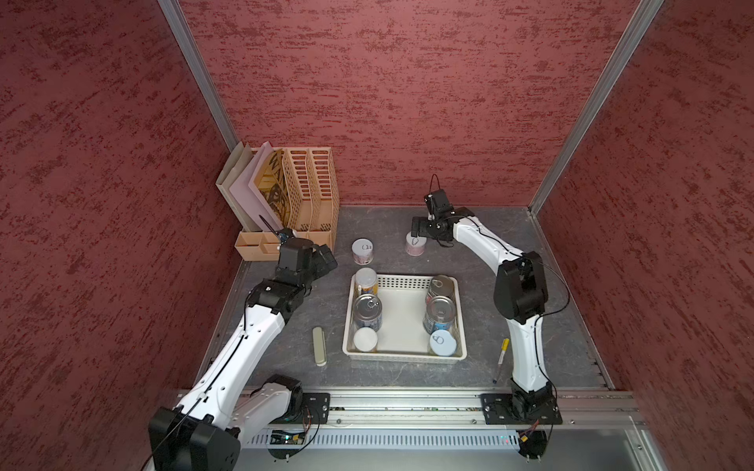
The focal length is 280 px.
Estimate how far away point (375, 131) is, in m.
0.99
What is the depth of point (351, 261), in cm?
105.2
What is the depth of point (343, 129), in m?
0.98
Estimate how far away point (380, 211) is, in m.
1.22
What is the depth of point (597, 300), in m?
0.91
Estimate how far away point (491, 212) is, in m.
1.21
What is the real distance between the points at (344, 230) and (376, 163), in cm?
29.7
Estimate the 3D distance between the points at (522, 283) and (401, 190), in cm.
69.6
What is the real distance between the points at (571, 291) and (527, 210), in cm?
39.0
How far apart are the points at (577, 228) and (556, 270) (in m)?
0.19
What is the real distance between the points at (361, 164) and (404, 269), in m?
0.44
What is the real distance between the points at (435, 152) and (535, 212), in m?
0.56
